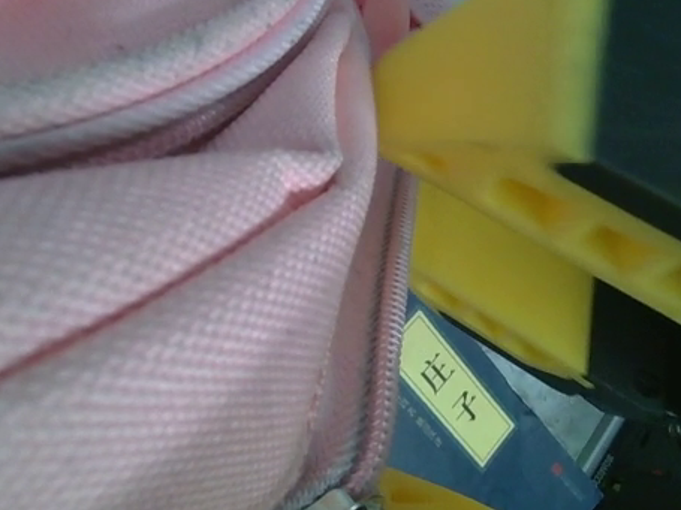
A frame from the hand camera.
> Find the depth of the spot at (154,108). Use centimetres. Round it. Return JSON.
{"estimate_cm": 8}
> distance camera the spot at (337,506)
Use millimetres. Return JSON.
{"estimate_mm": 67}
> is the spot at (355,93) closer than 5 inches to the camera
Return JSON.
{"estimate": true}
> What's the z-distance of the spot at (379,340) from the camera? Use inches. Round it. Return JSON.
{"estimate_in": 3}
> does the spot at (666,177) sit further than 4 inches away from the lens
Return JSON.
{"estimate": false}
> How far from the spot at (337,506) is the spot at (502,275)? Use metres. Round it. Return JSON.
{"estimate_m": 0.07}
